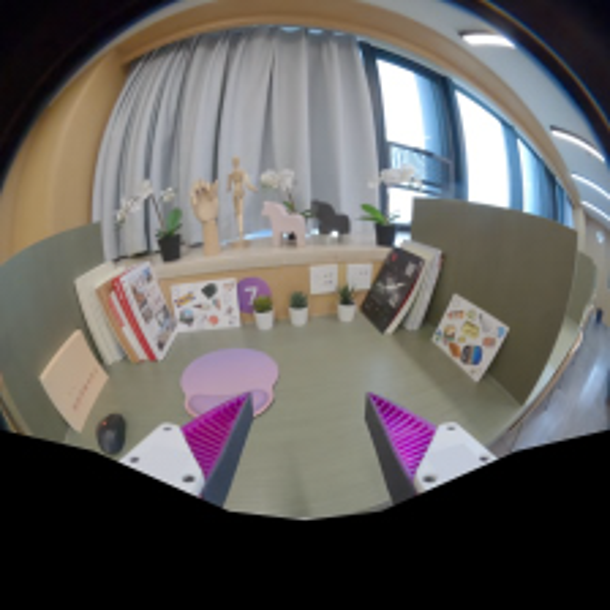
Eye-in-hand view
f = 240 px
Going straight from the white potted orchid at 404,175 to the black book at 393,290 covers 35.7 centimeters.
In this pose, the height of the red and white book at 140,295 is 22.8 centimeters.
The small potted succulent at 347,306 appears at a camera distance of 71.5 centimeters.
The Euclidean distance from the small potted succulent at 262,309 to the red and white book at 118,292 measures 42.0 centimeters.
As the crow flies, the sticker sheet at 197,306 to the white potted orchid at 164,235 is 25.7 centimeters.
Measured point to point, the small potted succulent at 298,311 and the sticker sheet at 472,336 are 49.1 centimeters apart.
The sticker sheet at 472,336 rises 13.0 centimeters from the work surface.
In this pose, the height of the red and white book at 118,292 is 23.0 centimeters.
